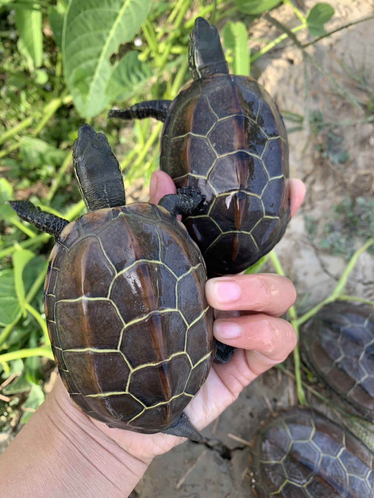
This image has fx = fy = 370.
If you measured straight from the plant stem located at 296,331 to the turtle shell located at 130,316 with a ruler, what would you get? Roughly is fine. Tell me briefly.
=> Roughly 205 millimetres.
Measured from the camera, is the turtle shell located at 130,316 farther than the plant stem located at 296,331?
=> Nope
Identify whichever of the surface at 45,193 and the surface at 101,97 lies farther from the camera. Tell me briefly.
=> That's the surface at 45,193.
From where the camera stands, is the surface at 333,239 or the surface at 190,381 closer? Tell me briefly.
=> The surface at 190,381 is closer.
Estimate how far the surface at 190,381 lies from the surface at 45,193 in the physical scene. Roughly is fine. Tell me briefly.
=> 238 millimetres or so.
Give me the direct distance from the surface at 333,239 to the surface at 101,97. Roughly is fine. Tell me briefly.
=> Roughly 232 millimetres.
